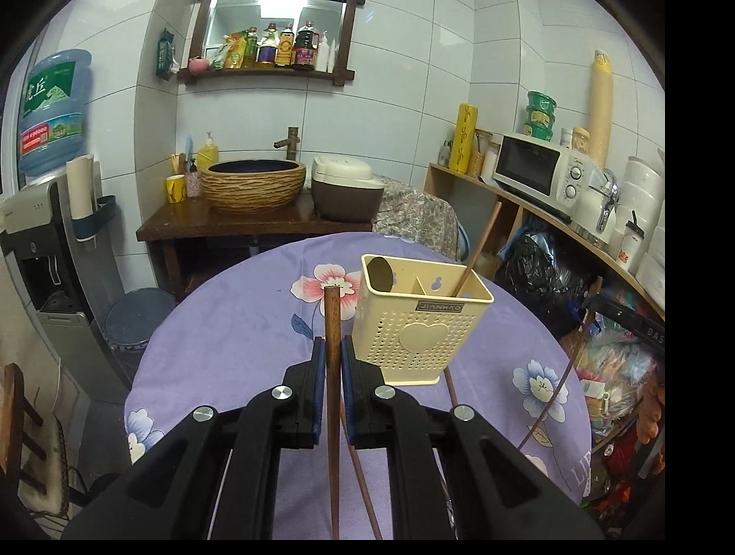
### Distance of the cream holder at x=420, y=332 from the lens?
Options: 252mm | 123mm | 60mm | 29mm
252mm

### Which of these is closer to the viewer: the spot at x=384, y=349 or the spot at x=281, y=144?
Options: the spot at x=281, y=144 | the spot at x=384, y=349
the spot at x=384, y=349

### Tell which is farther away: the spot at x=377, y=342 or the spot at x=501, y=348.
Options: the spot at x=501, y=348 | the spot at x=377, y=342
the spot at x=501, y=348

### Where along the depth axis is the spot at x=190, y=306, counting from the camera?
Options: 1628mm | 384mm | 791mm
384mm

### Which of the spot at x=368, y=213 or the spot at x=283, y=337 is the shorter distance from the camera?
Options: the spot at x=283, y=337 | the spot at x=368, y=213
the spot at x=283, y=337

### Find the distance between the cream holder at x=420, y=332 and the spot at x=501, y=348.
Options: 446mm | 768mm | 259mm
259mm

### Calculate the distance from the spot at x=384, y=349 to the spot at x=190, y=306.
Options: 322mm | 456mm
322mm

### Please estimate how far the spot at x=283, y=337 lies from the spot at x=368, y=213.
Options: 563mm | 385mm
563mm

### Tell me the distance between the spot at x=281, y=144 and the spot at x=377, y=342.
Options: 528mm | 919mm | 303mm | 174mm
919mm

